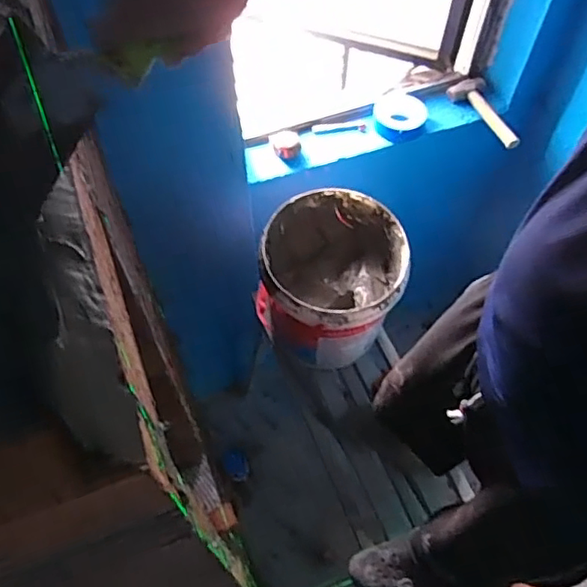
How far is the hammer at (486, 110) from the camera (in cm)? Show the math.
Opposite edges: (464, 79), (507, 149)
Physical size across the line of sight ≈ 22.2 cm
Apparent size = √((507 - 464)² + (149 - 79)²) = 82 px
Focal length ≈ 580 px
Distance = focal length · physical size / apparent size = 580 · 22.2 / 82 = 157.0 cm
